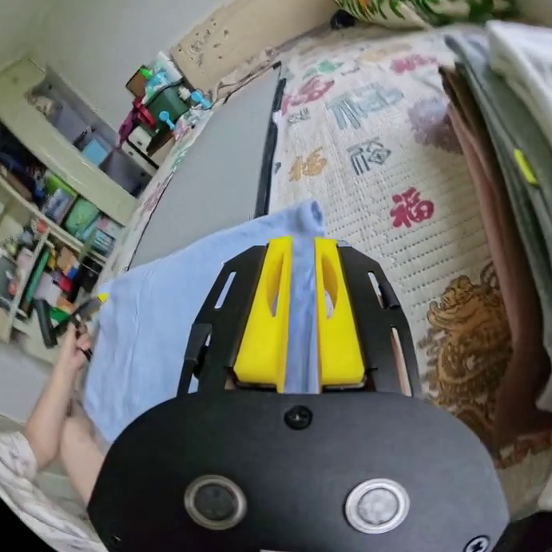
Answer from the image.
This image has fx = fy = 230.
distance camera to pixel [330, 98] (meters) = 0.450
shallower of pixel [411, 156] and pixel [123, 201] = pixel [411, 156]
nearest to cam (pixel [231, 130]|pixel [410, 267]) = pixel [410, 267]
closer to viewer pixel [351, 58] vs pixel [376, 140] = pixel [376, 140]
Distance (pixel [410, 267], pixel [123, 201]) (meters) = 3.268
